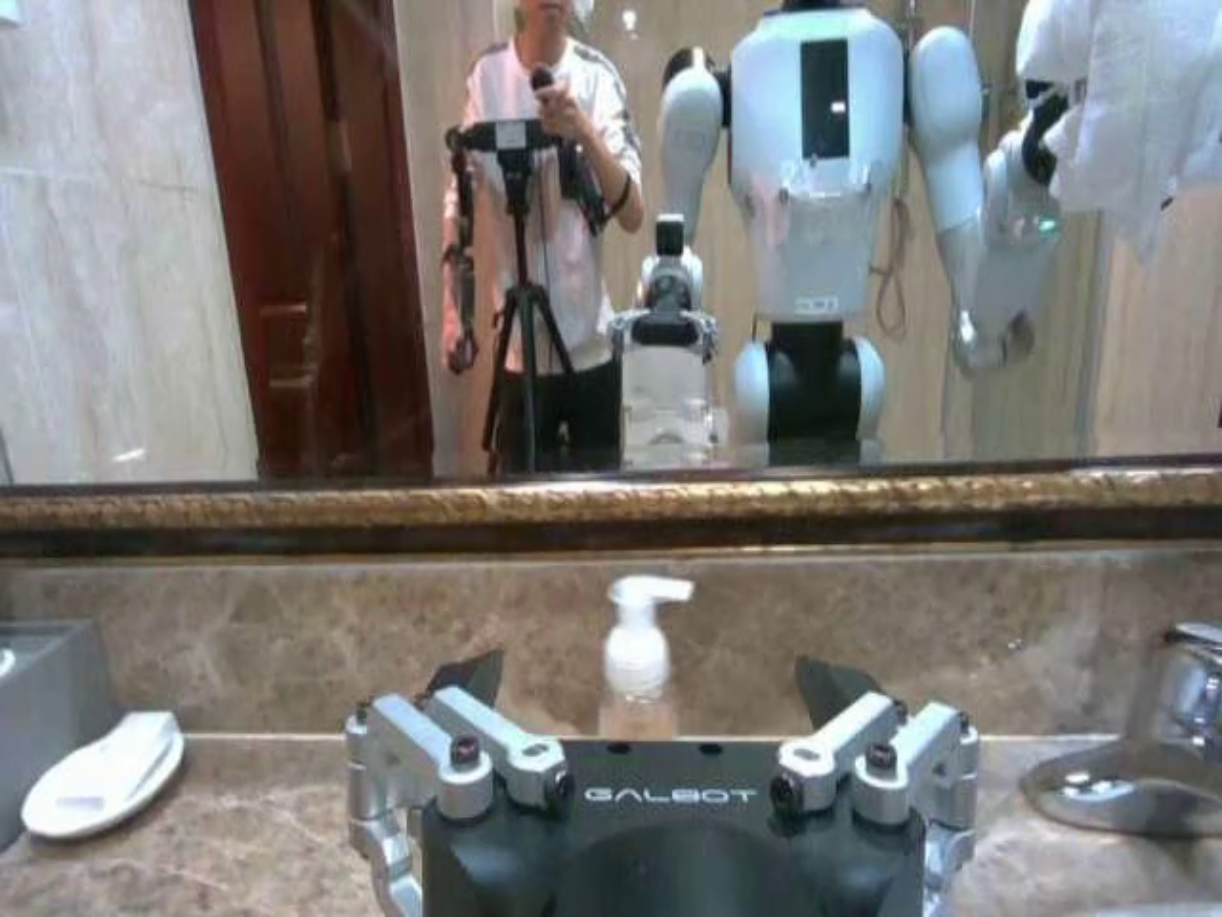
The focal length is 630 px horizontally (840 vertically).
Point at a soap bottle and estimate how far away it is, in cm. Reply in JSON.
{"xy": [638, 711], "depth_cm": 39.6}
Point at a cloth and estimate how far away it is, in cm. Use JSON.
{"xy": [562, 249], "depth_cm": 149.1}
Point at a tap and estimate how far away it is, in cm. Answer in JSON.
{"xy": [1152, 782], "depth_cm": 40.2}
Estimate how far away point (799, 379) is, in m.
1.017
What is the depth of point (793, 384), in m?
1.018
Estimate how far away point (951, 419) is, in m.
2.522
